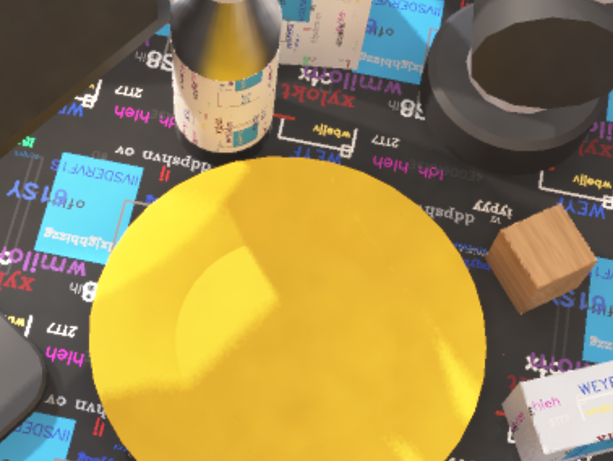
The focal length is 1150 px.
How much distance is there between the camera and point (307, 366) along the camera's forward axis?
1.977 ft

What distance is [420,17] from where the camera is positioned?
2.327 ft

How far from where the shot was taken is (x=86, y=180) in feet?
2.112

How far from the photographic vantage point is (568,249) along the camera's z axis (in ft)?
1.993

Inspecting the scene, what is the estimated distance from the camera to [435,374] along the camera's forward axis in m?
0.599

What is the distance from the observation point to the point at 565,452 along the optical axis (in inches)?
22.30

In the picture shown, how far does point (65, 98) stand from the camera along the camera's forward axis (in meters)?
0.564

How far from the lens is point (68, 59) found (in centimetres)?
54.1

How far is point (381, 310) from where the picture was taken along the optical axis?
620mm
